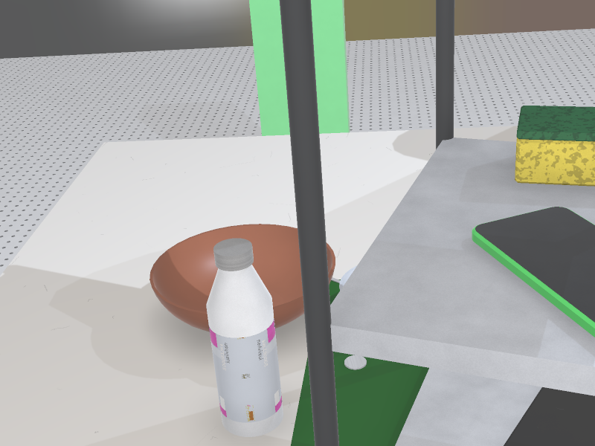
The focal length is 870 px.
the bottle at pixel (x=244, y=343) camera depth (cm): 67.6
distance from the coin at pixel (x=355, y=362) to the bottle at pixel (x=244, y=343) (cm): 15.7
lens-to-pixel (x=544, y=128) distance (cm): 60.4
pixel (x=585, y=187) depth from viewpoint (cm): 60.6
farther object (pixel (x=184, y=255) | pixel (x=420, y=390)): pixel (x=184, y=255)
